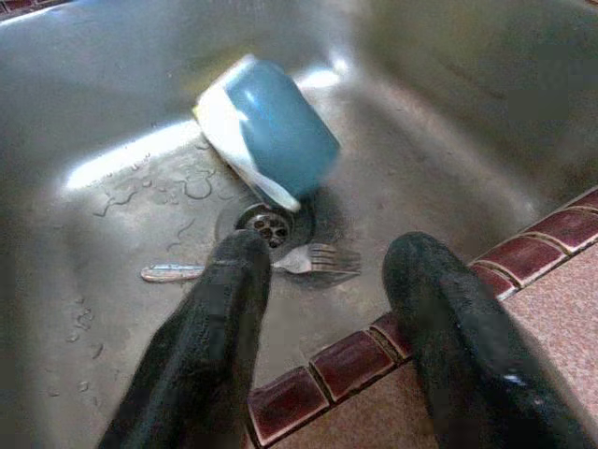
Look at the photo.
What is the distance between the camera and the fork at (297, 260)? In millimetres, please. Answer in JSON.
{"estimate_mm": 308}

From where the camera stands, is point (566, 91) or point (338, 265) closer? Answer in JSON.
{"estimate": "point (566, 91)"}

Find out if the drain at (268, 223) is farther than 200 millimeters from the camera
Answer in JSON.
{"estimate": true}

